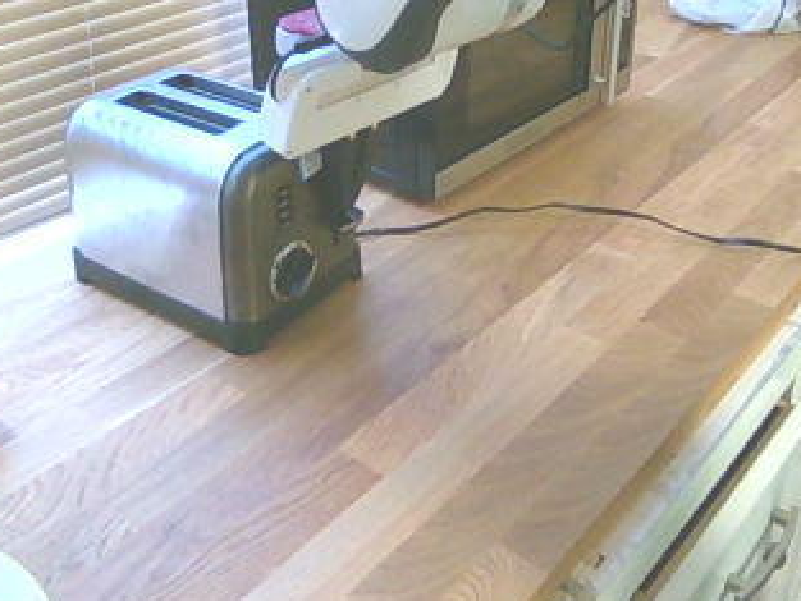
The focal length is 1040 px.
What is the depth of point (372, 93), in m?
0.854
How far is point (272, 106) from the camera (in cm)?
79.9
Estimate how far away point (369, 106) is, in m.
0.860
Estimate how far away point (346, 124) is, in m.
0.848
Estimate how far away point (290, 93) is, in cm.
78.5
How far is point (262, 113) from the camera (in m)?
0.809
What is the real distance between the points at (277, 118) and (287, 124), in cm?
1.1
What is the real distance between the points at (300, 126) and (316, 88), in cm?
3.3
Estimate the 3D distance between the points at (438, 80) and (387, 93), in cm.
6.8
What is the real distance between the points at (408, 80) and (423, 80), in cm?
2.2
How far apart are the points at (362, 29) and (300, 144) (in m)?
0.183
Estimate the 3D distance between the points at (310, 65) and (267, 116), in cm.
5.3
